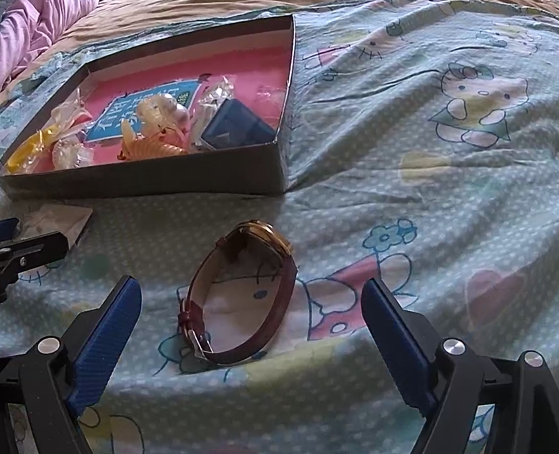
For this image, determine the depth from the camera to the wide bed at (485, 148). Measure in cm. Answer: It's 18.4 centimetres away.
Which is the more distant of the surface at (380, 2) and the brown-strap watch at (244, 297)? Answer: I think the surface at (380, 2).
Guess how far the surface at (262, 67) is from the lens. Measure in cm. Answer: Close to 29.1 centimetres.
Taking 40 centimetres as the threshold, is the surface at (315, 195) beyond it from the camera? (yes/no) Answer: no
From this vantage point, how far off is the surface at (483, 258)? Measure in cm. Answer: It's 13.8 centimetres away.
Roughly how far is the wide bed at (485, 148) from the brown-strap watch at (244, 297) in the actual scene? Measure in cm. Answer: My estimate is 18.9 centimetres.
